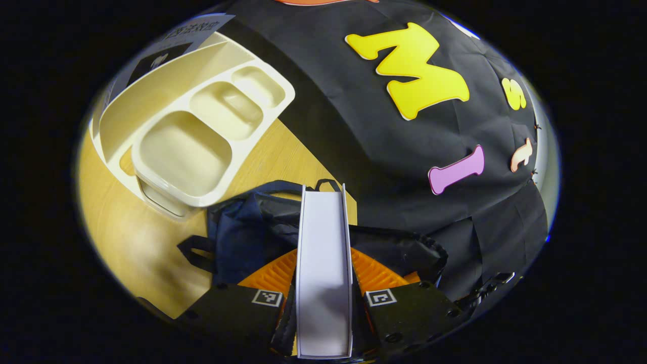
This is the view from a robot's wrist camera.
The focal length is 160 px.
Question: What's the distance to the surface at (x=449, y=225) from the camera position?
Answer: 22.8 inches

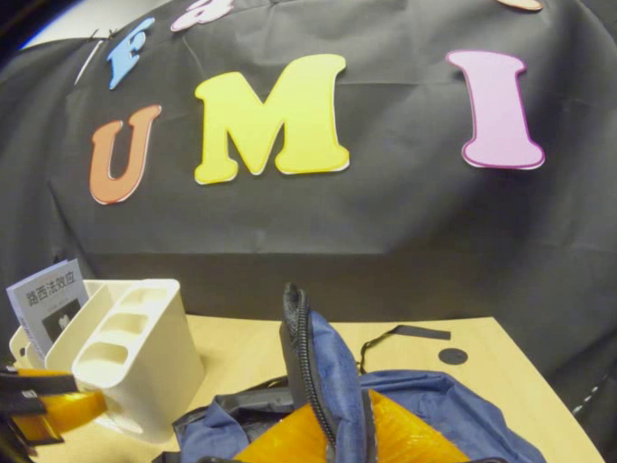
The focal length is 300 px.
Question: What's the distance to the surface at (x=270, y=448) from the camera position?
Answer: 3.0 inches

